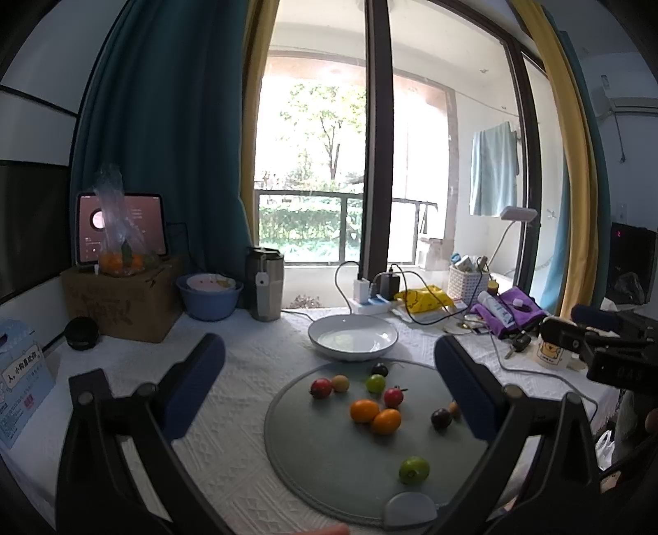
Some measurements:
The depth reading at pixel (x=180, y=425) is 2.5 in.
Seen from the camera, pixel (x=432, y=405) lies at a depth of 11.8 in.
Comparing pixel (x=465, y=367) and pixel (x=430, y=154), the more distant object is pixel (x=430, y=154).
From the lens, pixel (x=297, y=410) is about 11.7 in away.
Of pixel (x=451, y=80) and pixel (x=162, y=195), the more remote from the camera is pixel (x=451, y=80).
